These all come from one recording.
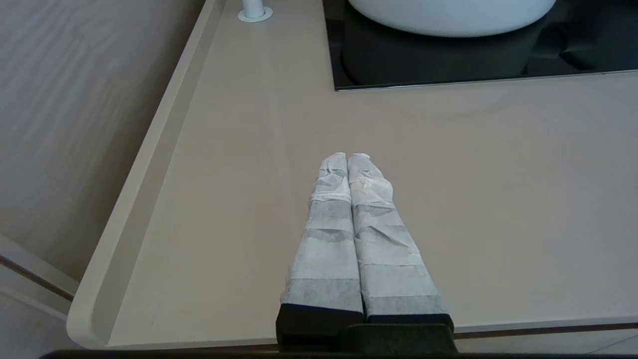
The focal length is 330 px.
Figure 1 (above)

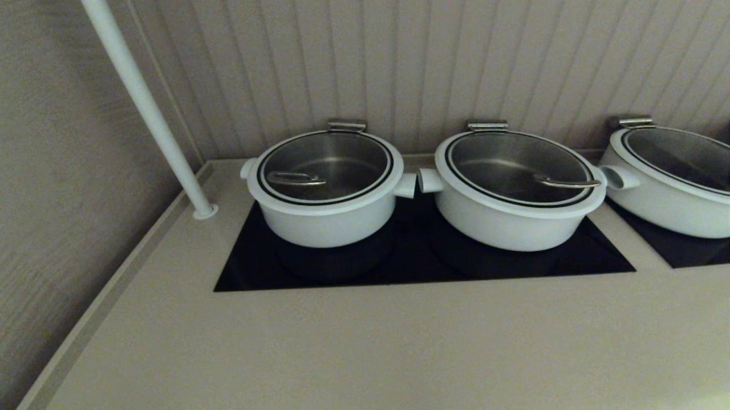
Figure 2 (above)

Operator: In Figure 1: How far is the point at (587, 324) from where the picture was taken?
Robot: 22.0 cm or so.
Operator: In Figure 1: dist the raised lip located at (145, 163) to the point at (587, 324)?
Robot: ~36.1 cm
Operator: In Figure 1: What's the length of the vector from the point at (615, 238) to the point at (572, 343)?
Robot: About 9.3 cm apart.
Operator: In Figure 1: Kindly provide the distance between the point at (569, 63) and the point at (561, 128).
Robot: They're about 13.1 cm apart.
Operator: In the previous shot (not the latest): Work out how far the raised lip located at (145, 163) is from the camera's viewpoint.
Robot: It's 29.1 cm away.
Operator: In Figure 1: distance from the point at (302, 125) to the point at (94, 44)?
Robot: Roughly 21.1 cm.
